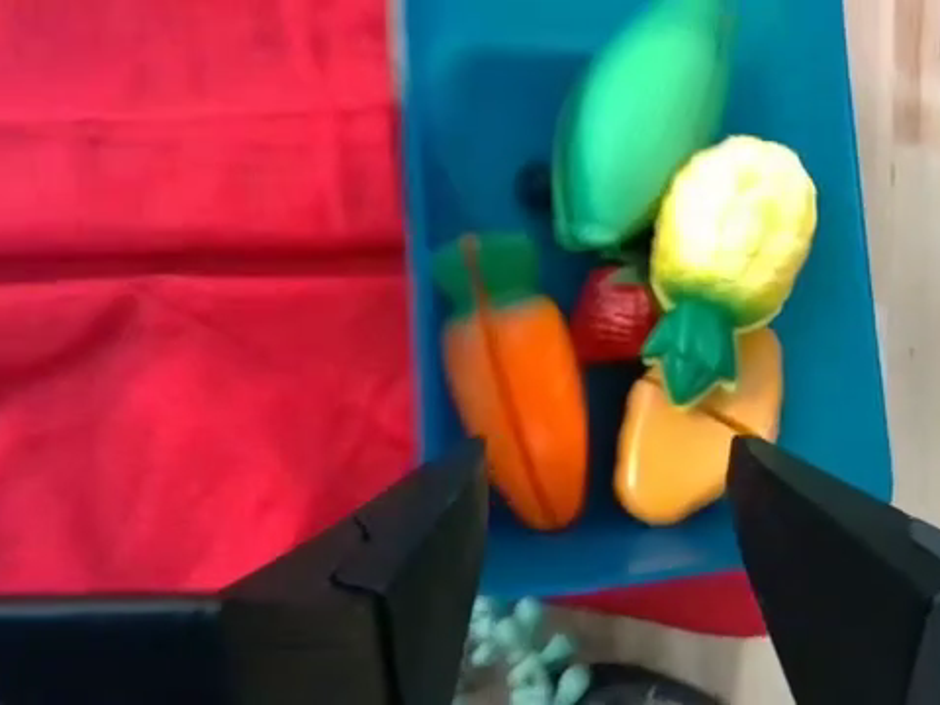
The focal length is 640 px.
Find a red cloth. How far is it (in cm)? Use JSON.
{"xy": [173, 392], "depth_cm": 19.6}
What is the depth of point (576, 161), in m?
0.20
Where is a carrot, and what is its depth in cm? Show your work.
Location: (512, 371)
Endpoints: (473, 235), (557, 527)
Size in pixels = sqrt((557 - 473)^2 + (527 - 235)^2) = 304 px
Real size: about 8.9 cm
Depth = focal length * real size / size in pixels = 640 * 8.9 / 304 = 18.7 cm
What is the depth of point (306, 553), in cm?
6.5
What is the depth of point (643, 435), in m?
0.19
